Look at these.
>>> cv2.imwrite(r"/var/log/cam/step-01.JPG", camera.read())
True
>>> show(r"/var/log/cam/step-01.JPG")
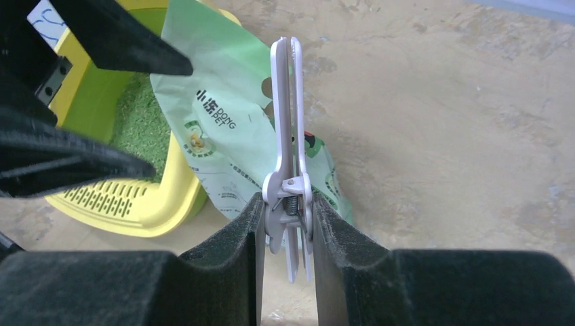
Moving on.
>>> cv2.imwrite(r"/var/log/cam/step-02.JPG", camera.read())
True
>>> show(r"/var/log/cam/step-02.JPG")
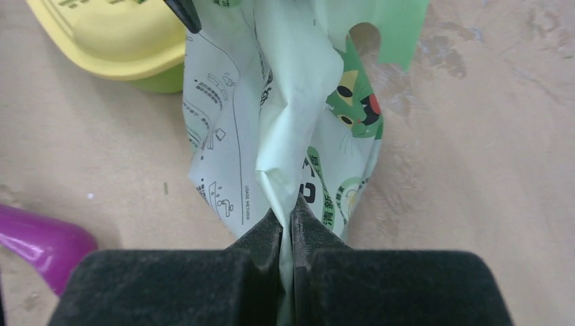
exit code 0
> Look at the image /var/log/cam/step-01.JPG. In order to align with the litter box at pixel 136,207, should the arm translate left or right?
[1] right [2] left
2
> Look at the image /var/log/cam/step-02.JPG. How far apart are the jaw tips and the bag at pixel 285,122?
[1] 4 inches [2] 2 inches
2
